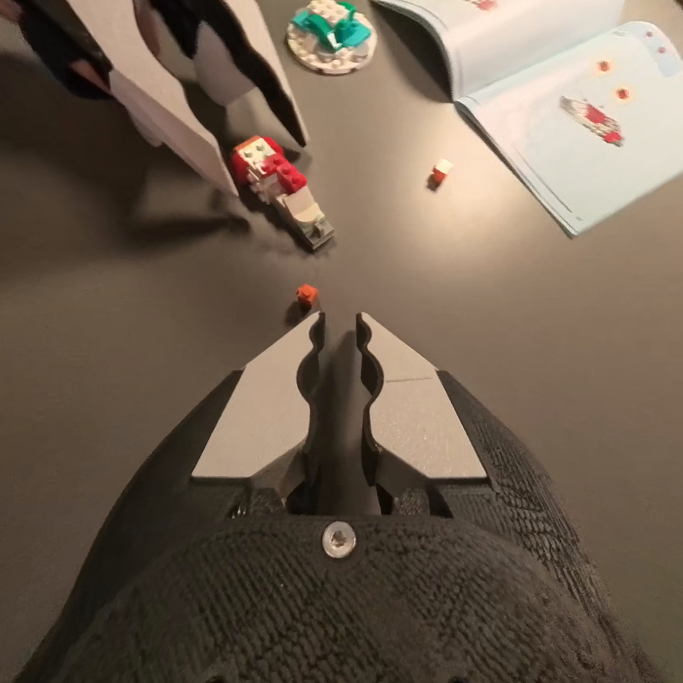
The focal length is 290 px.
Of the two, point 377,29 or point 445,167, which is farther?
point 377,29

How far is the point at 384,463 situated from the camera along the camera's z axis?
0.070 meters

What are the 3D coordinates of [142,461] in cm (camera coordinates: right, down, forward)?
(-9.4, 5.6, 13.5)

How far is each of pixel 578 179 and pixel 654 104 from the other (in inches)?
3.90

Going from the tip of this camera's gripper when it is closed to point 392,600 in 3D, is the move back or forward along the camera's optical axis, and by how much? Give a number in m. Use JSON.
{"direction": "back", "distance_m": 0.110}

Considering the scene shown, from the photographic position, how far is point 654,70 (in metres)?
0.216

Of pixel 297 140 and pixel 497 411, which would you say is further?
pixel 297 140

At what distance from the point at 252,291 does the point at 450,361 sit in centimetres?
11.7

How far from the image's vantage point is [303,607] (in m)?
0.043

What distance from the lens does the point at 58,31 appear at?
112 millimetres

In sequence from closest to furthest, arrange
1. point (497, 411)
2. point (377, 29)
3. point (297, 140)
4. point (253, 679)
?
point (253, 679) → point (497, 411) → point (297, 140) → point (377, 29)

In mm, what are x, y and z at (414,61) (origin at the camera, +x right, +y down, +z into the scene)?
(55, -209, 213)

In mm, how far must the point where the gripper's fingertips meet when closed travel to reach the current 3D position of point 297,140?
119

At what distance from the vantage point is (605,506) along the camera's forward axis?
14.3 centimetres

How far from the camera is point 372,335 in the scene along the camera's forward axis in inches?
4.50

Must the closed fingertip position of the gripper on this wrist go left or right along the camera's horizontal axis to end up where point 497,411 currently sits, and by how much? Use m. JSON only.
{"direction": "right", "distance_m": 0.083}

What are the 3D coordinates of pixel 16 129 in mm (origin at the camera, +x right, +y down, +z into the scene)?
(-200, -131, 176)

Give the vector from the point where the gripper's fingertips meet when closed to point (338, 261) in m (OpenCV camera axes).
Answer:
(-0.001, -0.034, 0.015)

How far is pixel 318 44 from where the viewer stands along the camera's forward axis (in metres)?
0.203

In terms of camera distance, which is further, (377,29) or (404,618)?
(377,29)

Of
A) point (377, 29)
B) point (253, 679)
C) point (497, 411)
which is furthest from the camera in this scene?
point (377, 29)

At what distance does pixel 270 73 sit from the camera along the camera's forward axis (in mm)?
155

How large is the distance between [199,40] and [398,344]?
8.13 inches

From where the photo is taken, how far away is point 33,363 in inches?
5.63

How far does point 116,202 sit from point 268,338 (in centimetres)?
12.4

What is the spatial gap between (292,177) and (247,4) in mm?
88

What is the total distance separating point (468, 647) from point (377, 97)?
26.9cm
